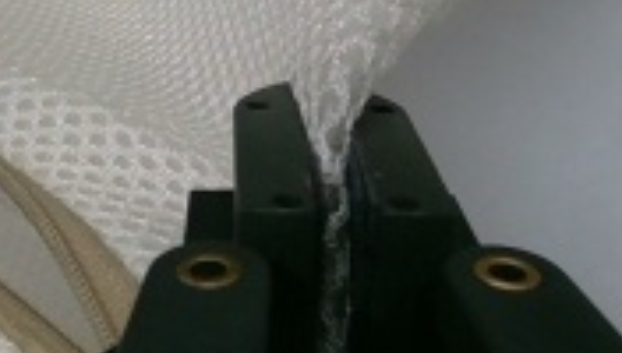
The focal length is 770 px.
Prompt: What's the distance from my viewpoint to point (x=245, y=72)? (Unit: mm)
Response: 159 millimeters

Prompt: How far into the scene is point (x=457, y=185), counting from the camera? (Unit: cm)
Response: 18.3 centimeters

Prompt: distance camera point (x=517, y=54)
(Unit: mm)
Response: 201 millimeters

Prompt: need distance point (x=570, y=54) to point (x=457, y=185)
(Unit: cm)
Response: 4.9 centimeters

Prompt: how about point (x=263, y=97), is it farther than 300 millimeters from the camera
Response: no

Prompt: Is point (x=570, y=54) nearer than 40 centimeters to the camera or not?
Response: yes

